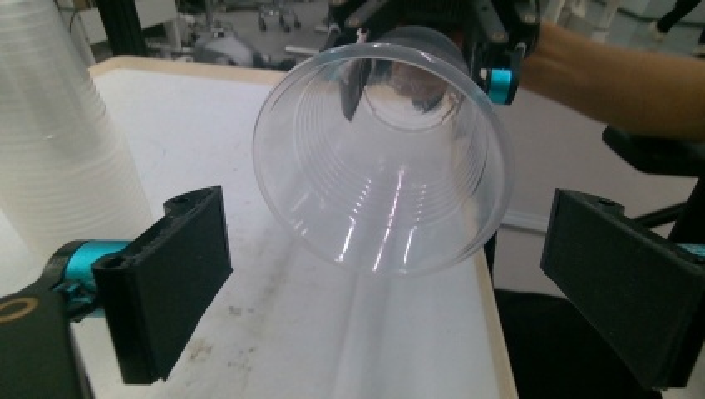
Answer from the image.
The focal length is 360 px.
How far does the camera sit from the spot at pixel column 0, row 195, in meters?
0.192 meters or so.
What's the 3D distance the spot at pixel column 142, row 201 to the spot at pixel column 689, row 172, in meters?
Estimated: 0.484 meters.
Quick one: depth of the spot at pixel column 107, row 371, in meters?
Depth: 0.196 meters.
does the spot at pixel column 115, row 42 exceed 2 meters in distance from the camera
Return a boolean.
false
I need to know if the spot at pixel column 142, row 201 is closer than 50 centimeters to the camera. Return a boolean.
true
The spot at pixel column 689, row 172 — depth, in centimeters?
The depth is 34.9 centimeters.
